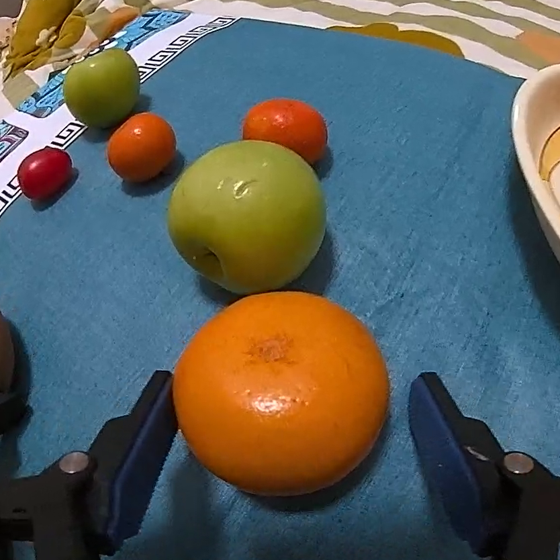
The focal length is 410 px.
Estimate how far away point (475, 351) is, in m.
0.13
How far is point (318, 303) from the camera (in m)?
0.11
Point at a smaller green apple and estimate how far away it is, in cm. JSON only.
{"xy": [101, 86], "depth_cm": 20.7}
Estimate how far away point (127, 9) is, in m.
0.81
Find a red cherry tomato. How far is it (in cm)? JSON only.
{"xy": [44, 173], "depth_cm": 19.6}
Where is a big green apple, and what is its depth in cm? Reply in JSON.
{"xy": [246, 213], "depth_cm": 12.2}
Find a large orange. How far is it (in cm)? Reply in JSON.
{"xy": [283, 391], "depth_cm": 8.7}
